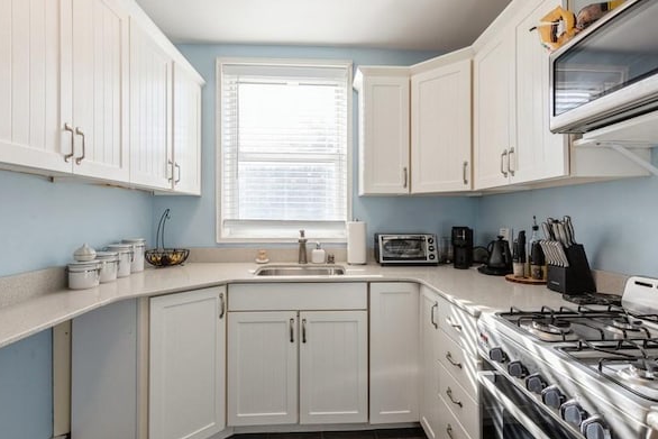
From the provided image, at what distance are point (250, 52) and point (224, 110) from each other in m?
0.50

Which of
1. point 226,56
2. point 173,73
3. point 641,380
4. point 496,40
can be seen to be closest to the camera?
point 641,380

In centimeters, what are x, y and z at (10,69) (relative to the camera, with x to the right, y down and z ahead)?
(-96, -46, 106)

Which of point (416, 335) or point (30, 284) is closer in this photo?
point (30, 284)

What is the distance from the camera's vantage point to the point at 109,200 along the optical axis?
212 cm

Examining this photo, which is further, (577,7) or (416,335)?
(416,335)

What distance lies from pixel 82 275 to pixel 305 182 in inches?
61.4

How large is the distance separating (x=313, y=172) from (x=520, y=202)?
4.83ft

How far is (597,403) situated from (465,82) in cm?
188

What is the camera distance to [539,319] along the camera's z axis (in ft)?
3.88

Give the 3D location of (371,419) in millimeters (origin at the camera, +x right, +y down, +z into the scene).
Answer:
(249, 1176, 2075)

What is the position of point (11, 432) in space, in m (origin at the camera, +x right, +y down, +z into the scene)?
(-1.36, 0.92, 1.54)

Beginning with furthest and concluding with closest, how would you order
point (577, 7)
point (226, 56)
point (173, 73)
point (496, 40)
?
point (226, 56)
point (173, 73)
point (496, 40)
point (577, 7)

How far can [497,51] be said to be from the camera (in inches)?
71.3

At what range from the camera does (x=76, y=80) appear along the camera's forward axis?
134 cm

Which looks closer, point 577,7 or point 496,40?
point 577,7

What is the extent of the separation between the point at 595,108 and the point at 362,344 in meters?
1.62

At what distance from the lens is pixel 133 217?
2382mm

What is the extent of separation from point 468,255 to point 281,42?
2077 mm

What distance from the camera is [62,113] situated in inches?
49.8

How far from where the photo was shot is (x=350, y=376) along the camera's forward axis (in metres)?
2.07

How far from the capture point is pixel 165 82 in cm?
209

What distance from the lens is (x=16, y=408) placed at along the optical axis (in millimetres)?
1566
